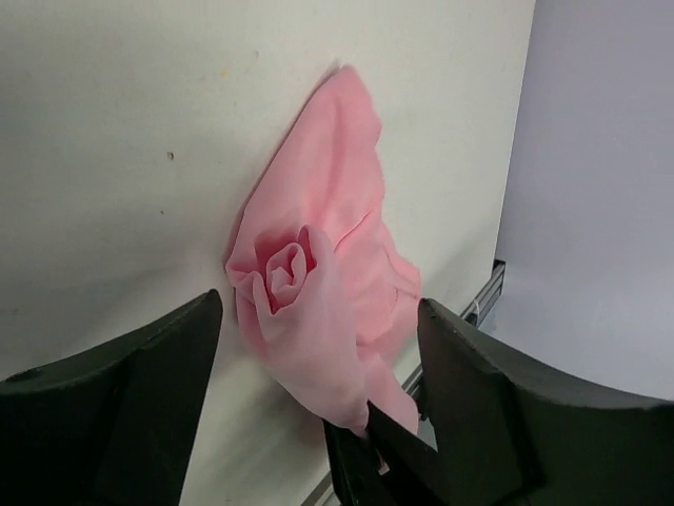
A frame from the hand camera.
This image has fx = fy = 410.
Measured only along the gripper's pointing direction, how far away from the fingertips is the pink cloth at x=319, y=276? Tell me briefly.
Roughly 3.5 cm.
